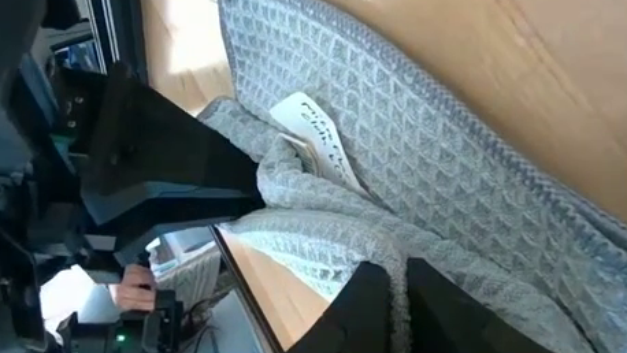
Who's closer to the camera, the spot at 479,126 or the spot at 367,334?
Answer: The spot at 367,334
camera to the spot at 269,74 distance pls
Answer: 17.2 cm
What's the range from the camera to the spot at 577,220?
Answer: 7.4 cm
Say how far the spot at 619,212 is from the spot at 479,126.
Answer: 3.3 cm
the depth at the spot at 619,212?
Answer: 6.8 cm
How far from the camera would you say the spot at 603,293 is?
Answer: 7.3 cm
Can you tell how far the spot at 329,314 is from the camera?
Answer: 7.1 cm
